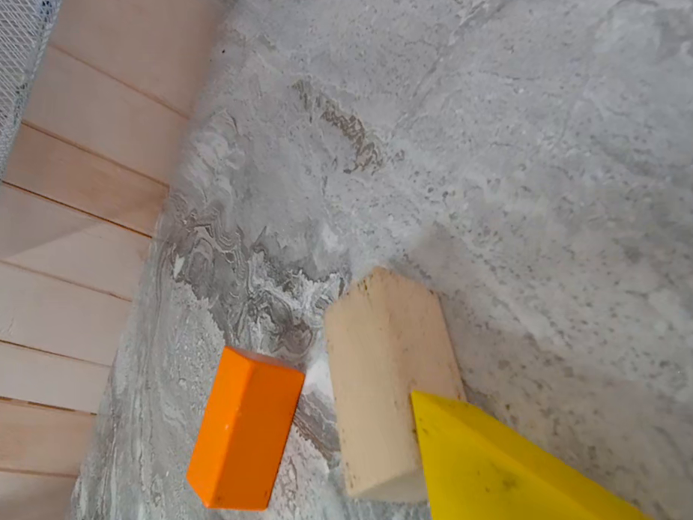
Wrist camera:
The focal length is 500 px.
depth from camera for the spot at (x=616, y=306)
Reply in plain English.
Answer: The camera is separated from the spot at (x=616, y=306) by 12.7 centimetres.
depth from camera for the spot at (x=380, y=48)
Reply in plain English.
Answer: The camera is separated from the spot at (x=380, y=48) by 25.3 centimetres.
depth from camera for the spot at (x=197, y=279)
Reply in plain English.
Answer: The camera is separated from the spot at (x=197, y=279) by 35.6 centimetres.
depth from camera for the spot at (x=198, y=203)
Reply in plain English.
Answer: The camera is separated from the spot at (x=198, y=203) by 39.8 centimetres.
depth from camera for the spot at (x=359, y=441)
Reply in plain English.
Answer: The camera is separated from the spot at (x=359, y=441) by 14.0 centimetres.
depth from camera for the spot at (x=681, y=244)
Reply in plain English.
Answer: The camera is separated from the spot at (x=681, y=244) by 12.1 centimetres.
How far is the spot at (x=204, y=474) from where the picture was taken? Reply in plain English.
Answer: The photo places the spot at (x=204, y=474) at a depth of 20.5 centimetres.
